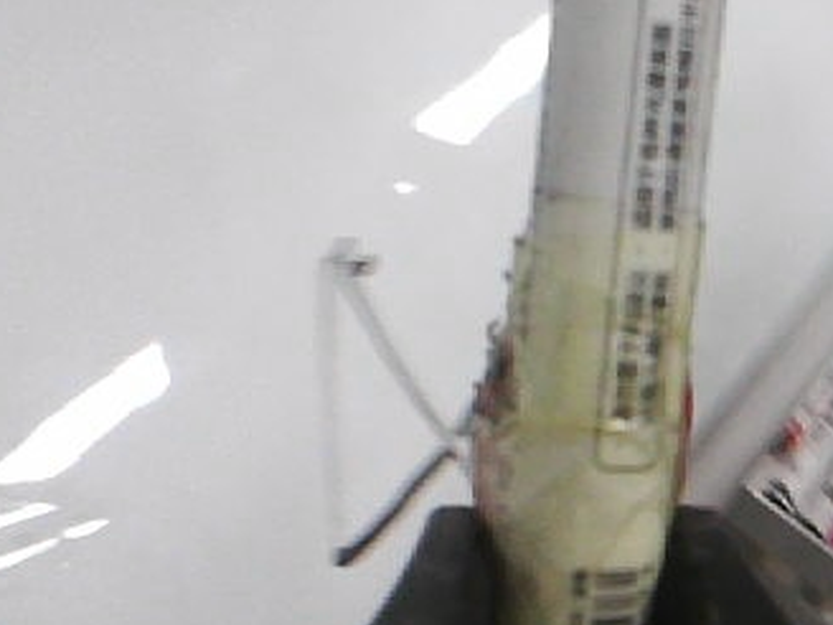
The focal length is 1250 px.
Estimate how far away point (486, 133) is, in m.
0.30
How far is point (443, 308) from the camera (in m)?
0.28
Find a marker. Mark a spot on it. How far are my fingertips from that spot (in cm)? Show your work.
Where the fingertips would meet: at (573, 600), depth: about 11.6 cm
Marker: at (585, 395), depth: about 10.0 cm
Ahead = object depth - fingertip depth = 10.0 - 11.6 = -1.6 cm
Right of the fingertips: about 0.1 cm
Down from the fingertips: about -2.1 cm
Distance = sqrt(ahead^2 + right^2 + down^2) = sqrt((-1.6)^2 + 0.1^2 + (-2.1)^2) = 2.6 cm
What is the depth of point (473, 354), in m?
0.29
